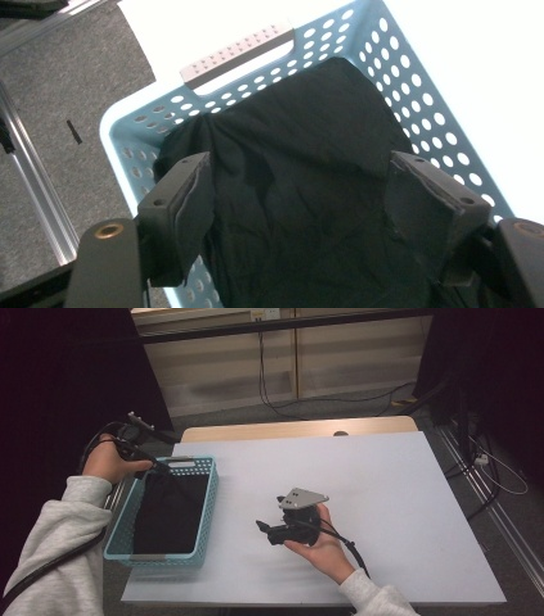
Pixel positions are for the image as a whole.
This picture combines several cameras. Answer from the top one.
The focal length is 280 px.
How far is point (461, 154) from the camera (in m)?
0.18
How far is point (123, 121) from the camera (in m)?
0.18
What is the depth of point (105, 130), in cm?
17.8
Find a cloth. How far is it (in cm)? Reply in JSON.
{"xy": [308, 116], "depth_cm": 23.1}
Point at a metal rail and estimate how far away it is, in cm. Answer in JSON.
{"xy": [40, 186], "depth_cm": 90.3}
